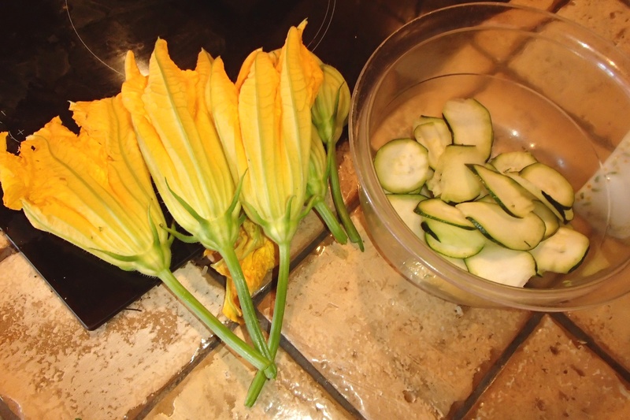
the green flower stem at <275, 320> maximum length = 93mm
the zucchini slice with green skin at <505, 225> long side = 51mm
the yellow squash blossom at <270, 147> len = 199mm
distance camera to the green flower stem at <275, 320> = 412mm
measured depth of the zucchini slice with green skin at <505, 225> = 419mm
